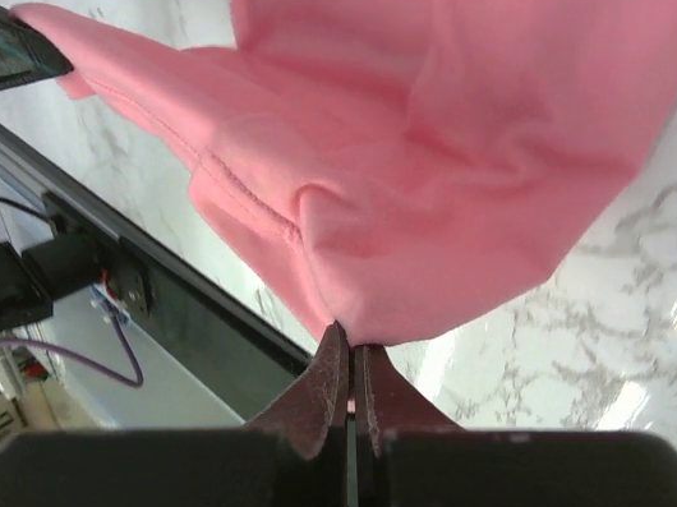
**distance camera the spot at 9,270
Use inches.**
18.6 inches

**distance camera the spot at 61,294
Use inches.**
20.1 inches

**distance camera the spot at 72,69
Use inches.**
8.0 inches

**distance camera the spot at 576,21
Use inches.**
6.5 inches

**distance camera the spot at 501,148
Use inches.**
7.6 inches

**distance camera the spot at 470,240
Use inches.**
7.0 inches

